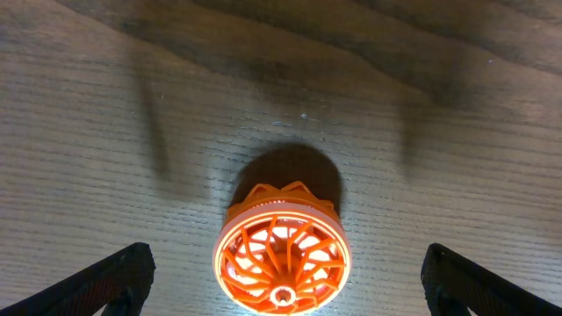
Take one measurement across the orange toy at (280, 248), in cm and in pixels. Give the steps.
True size ≈ 5.0 cm
Endpoints: (213, 253), (348, 244)
Size in pixels = √((348 - 213)² + (253 - 244)²) = 135 px
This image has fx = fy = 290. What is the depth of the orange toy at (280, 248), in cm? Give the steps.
Depth = focal length × true size / size in pixels = 290 × 5.0 / 135 = 10.7 cm
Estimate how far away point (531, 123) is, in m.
0.114
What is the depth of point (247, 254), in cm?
10.4
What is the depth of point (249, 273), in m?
0.106
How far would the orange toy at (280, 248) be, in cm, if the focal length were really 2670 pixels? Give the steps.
Depth = focal length × true size / size in pixels = 2670 × 5.0 / 135 = 98.9 cm
